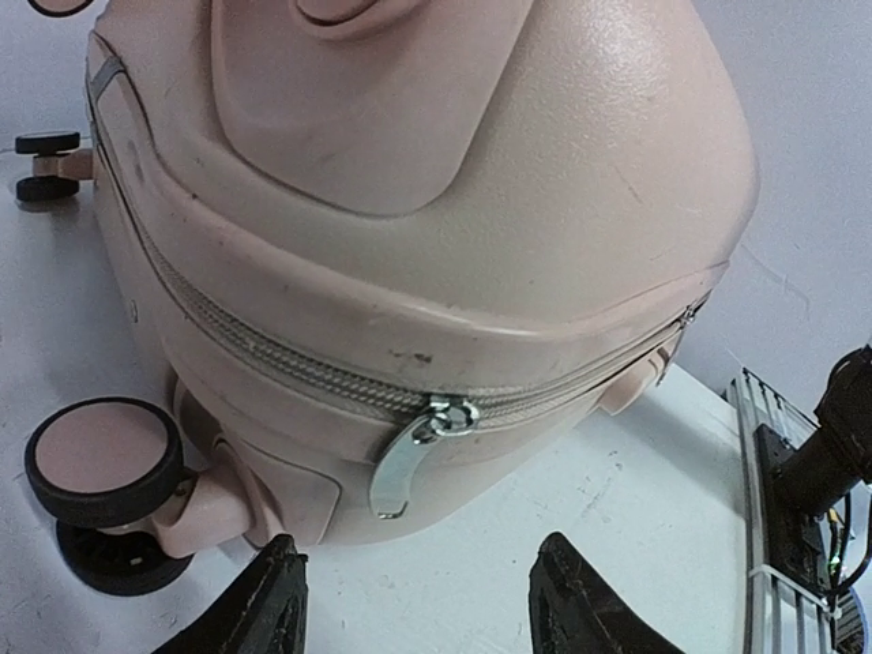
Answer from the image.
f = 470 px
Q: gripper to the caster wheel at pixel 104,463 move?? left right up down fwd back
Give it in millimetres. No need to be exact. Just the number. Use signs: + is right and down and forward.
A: -95, -1, 21
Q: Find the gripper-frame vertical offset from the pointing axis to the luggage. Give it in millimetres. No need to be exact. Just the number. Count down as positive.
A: -69
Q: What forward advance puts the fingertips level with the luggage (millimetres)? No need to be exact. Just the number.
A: 10
